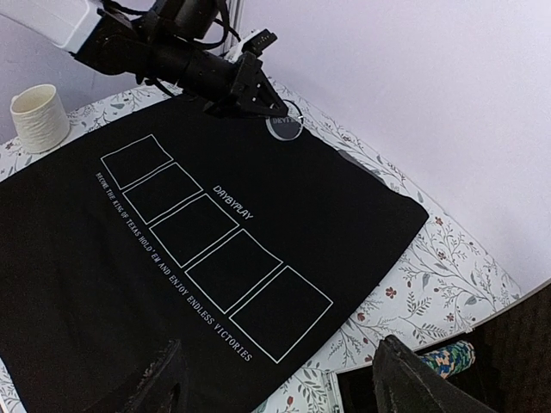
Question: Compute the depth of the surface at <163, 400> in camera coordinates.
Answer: 7.3 centimeters.

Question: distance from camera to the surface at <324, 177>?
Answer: 46.6 centimeters.

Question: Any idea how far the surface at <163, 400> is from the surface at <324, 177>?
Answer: 42.1 centimeters.

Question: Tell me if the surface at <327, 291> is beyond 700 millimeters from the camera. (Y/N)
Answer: N.

